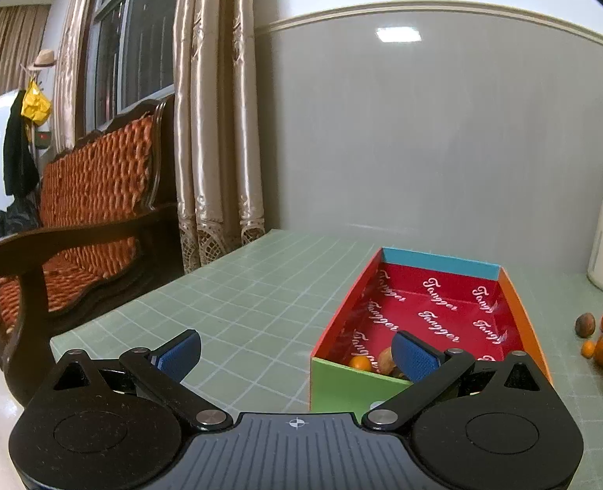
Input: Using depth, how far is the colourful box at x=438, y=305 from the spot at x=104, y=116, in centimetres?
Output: 198.6 centimetres
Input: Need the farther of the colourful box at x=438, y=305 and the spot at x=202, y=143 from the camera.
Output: the spot at x=202, y=143
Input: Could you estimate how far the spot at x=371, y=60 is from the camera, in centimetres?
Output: 53.3 centimetres
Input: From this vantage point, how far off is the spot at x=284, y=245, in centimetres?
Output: 56.9 centimetres
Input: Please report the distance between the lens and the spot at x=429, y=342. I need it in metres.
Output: 0.263 metres
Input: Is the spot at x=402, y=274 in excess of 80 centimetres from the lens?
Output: no
